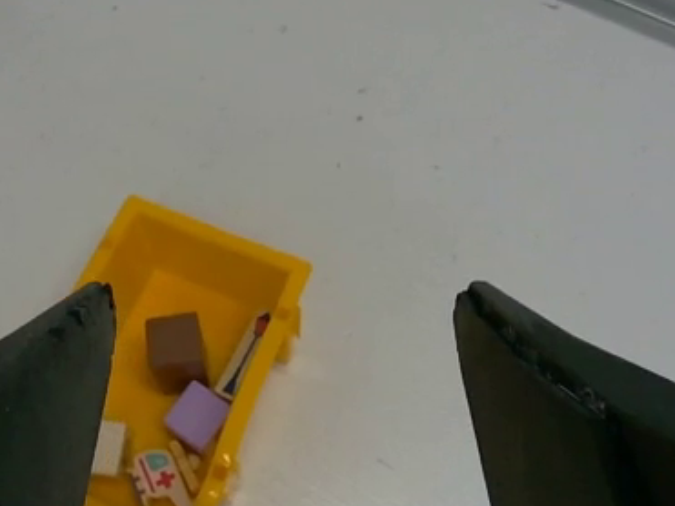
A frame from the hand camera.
the printed block at x=161, y=475 left/right of gripper	left
axial distance tip to the printed block at x=161, y=475	6.8 cm
